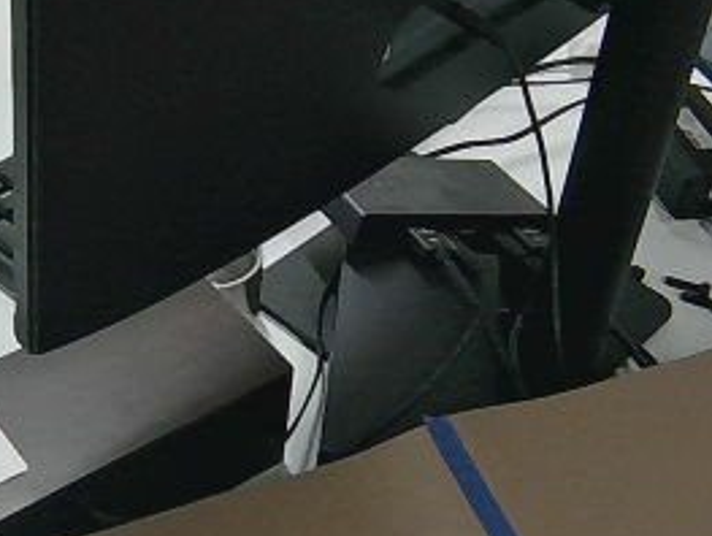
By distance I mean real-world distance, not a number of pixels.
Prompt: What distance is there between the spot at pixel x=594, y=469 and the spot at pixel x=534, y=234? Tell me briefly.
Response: Best guess: 235mm.

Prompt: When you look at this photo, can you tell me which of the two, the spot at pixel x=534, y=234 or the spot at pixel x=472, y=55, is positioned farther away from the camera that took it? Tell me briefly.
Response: The spot at pixel x=534, y=234 sits farther back.

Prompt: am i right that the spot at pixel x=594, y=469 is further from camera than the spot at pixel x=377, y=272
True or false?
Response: false

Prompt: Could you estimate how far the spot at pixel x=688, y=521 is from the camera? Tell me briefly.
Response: It's 489mm away.

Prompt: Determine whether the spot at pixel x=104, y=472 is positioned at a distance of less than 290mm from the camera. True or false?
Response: false

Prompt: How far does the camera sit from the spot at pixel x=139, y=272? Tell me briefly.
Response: It's about 477mm away.

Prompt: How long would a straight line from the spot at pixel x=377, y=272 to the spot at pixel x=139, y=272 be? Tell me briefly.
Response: It comes to 202mm.

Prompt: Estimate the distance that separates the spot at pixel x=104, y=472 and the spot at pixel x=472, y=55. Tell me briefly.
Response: My estimate is 252mm.

